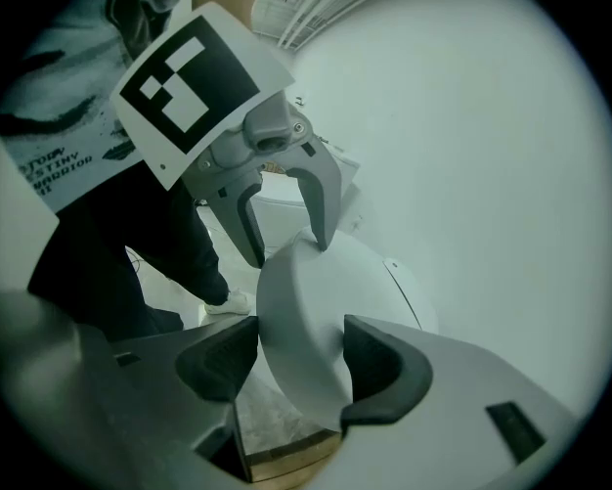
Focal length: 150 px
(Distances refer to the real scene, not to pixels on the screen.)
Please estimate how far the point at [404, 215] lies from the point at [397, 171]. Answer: 223 mm.
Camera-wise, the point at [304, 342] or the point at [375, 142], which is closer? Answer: The point at [304, 342].
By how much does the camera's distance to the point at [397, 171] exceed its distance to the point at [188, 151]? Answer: 547 mm.
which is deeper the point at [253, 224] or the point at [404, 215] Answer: The point at [404, 215].
